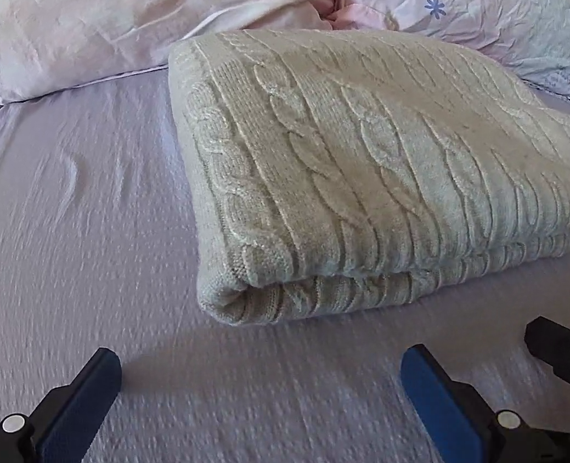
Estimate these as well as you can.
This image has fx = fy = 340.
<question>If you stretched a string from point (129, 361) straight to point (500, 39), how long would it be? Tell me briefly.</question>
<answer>That's roughly 46.7 cm.</answer>
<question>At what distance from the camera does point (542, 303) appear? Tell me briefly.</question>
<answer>Close to 13.2 cm.</answer>
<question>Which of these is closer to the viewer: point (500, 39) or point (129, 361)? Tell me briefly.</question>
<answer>Pretty sure it's point (129, 361).</answer>
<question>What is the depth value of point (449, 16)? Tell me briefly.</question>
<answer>The camera is 28.1 cm from point (449, 16).</answer>
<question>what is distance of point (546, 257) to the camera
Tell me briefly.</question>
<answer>Close to 15.2 cm.</answer>
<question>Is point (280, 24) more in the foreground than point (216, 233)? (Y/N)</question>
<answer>N</answer>
